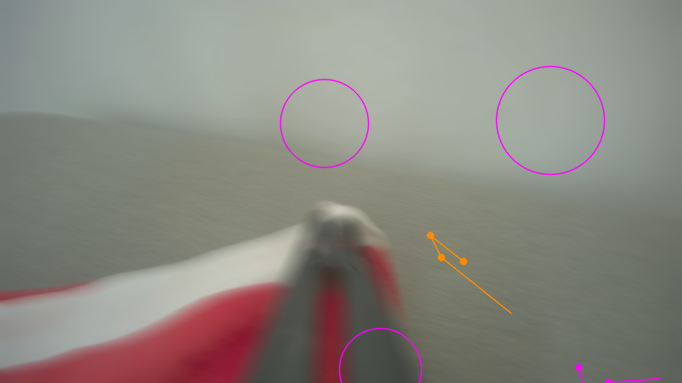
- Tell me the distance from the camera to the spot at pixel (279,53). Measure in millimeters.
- 330 millimeters
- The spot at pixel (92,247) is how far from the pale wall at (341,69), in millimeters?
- 304 millimeters
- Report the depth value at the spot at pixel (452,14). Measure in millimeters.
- 251 millimeters
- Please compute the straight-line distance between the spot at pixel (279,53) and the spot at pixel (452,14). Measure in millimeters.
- 204 millimeters
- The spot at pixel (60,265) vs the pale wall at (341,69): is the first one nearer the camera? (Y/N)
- Y
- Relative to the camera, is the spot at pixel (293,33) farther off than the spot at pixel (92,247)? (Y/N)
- Y
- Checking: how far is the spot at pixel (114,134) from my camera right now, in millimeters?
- 292 millimeters
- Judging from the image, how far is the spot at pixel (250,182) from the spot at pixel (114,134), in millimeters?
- 205 millimeters
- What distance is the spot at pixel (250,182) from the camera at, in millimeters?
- 226 millimeters
